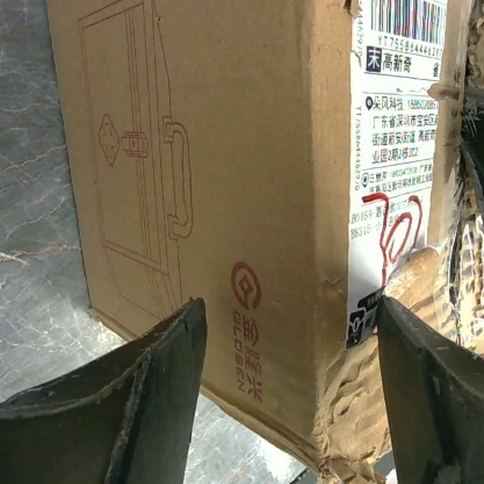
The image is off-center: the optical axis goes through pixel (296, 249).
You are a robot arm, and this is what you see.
How far is the white label from the fingertips along the camera's axes (x right, y forward, z up)? Express x, y, z in cm as the signed offset from the fingertips to it.
Answer:
(3.1, -2.4, 8.2)
